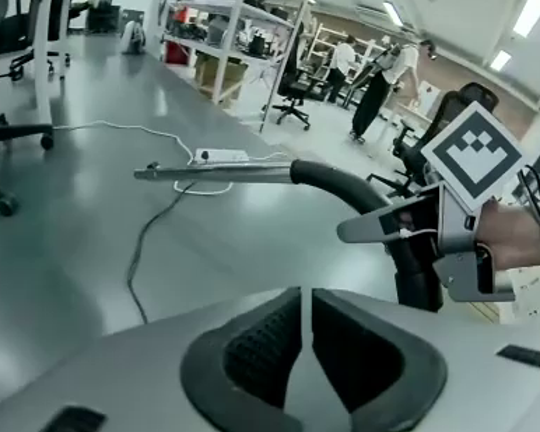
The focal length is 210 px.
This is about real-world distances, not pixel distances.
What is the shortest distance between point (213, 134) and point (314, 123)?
6.897ft

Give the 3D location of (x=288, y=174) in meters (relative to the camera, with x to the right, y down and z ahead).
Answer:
(0.024, -0.055, 0.274)

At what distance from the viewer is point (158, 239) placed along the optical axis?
0.58 metres

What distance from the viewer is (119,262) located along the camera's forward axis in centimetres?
50.2

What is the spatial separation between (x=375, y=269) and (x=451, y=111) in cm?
118.2

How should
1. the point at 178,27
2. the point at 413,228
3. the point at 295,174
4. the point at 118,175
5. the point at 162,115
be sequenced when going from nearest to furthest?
the point at 413,228, the point at 295,174, the point at 118,175, the point at 162,115, the point at 178,27

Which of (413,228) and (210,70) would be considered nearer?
(413,228)

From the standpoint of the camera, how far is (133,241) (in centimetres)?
55.4

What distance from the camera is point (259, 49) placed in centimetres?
144.8

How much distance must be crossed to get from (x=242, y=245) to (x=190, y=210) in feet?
0.69

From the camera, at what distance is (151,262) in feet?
1.75

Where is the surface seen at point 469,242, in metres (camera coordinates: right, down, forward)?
(0.150, 0.026, 0.120)

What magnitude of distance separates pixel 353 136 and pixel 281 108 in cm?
118.5

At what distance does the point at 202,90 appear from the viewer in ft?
5.17

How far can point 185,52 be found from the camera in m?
2.58

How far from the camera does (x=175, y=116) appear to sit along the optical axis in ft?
3.68

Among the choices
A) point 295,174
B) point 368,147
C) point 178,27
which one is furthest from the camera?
point 368,147

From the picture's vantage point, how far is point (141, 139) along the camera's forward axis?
2.910ft

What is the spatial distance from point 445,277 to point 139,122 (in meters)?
1.31

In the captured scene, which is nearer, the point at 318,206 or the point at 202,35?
the point at 318,206

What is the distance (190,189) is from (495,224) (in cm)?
79.6

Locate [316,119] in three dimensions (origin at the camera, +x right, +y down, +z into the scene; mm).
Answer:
(695, -1476, 2952)

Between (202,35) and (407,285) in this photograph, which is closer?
(407,285)
